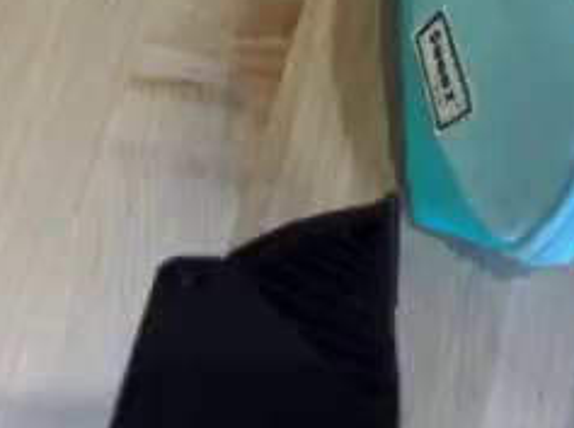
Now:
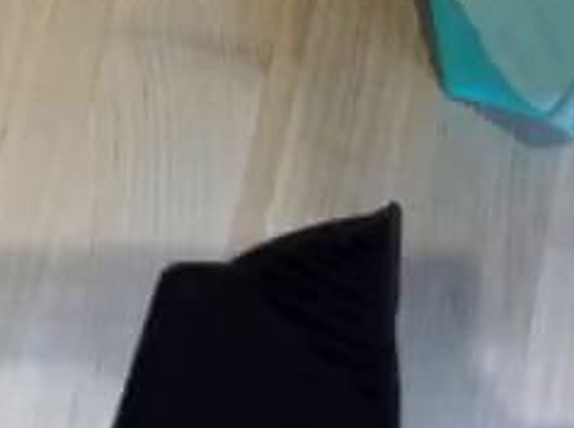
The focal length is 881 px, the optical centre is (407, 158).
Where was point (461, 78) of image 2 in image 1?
[428, 210]
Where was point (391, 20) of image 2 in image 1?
[360, 154]
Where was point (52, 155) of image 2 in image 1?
[34, 260]
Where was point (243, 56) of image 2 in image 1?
[222, 178]
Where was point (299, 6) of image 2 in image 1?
[277, 135]
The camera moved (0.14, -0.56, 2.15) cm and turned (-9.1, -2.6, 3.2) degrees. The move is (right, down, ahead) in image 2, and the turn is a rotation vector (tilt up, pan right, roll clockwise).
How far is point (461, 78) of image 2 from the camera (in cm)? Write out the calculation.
Match in image 1: (428, 210)
Lens distortion: small
Corrected for the turn = (428, 210) rotated by (9.1, 2.6, -3.2) degrees = (467, 67)
Parallax in y = 67 − 78 = -11 px
Pixels from centre = 67 − 158 = -91 px
Depth = (focal length × move down − pixels from centre × move ahead) / parallax = (881 × (-0.56) − (-91) × 2.15) / (-11) = (-493.36 − (-195.65)) / (-11) = -297.71 / (-11) = 27.1 cm
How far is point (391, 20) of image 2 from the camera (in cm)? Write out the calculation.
Match in image 1: (360, 154)
Lens distortion: small
Corrected for the turn = (360, 154) rotated by (9.1, 2.6, -3.2) degrees = (396, 14)
Parallax in y = 14 − 20 = -6 px, too small to triangulate
Depth by eye ≈ 26.9 cm
